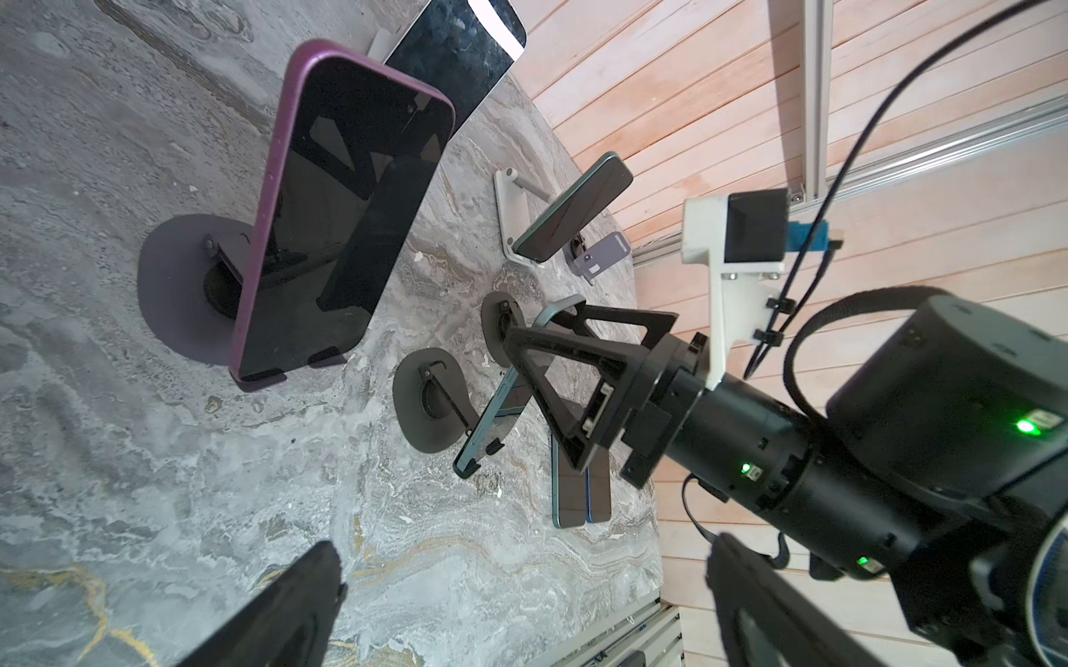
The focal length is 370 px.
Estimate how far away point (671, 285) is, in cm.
91.7
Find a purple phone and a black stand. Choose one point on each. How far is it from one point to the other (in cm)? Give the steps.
Purple phone: at (361, 135), depth ≈ 13.8 cm
Black stand: at (431, 404), depth ≈ 31.9 cm
Gap across the image ≈ 12.1 cm
Depth gap = 31.9 - 13.8 = 18.1 cm
Total distance = √(gap across the image² + depth gap²) = √(12.1² + 18.1²) = 21.8 cm
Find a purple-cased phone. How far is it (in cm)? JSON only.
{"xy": [313, 51], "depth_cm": 11.0}
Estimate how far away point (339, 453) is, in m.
0.251
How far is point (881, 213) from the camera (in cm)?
71.2
